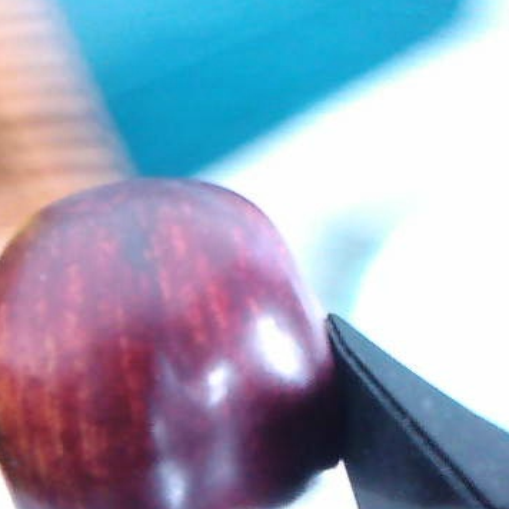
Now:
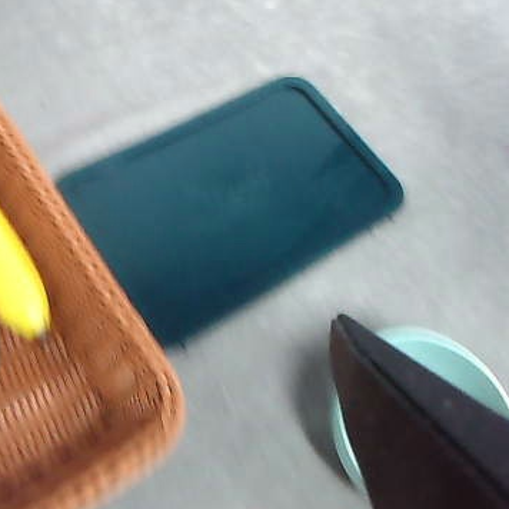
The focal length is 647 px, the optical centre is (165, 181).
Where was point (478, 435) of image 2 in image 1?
on the gripper
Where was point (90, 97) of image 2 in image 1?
out of view
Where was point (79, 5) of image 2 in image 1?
out of view
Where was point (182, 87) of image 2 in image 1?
out of view
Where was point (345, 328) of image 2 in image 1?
on the gripper
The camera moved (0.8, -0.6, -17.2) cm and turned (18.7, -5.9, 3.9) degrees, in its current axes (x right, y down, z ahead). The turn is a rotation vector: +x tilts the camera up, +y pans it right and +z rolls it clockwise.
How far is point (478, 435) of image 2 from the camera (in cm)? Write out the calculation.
Same point in image 1: it moves with the camera, so can't triangulate
Estimated depth ≈ 8.0 cm
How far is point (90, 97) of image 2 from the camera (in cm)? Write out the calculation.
Same point in image 1: out of view, so can't triangulate
Estimated depth ≈ 56.1 cm
